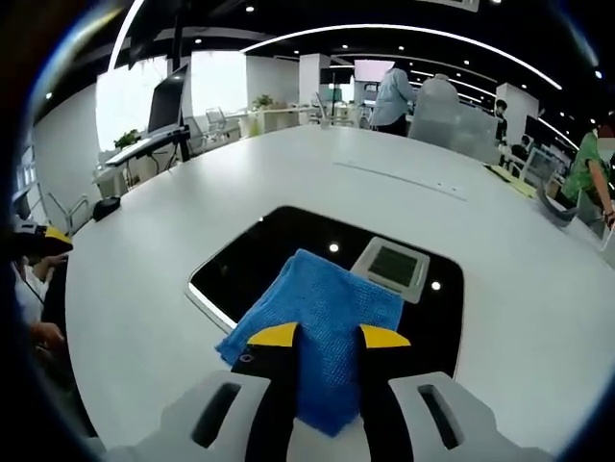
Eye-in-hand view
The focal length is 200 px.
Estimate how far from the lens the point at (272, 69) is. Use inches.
Roughly 182.6 inches from the viewpoint.
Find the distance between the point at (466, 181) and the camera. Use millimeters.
It's roughly 412 millimeters from the lens.
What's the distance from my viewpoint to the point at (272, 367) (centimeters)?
It's about 6.9 centimeters away.
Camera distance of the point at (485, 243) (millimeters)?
I'd say 216 millimeters.
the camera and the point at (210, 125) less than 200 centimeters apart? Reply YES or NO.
NO
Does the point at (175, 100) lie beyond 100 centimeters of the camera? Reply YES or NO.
NO
